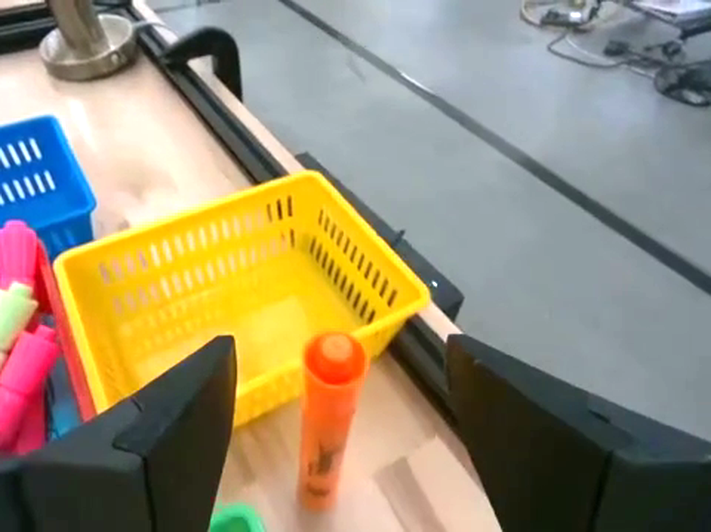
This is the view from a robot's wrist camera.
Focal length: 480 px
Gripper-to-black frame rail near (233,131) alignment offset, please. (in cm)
left by 6.1 / up by 2.2
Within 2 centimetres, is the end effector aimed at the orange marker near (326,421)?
no
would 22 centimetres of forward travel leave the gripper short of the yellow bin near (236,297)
no
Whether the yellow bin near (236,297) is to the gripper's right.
no
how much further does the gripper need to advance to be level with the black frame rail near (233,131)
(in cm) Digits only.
30.8
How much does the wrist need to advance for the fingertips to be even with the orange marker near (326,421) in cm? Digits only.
2.6
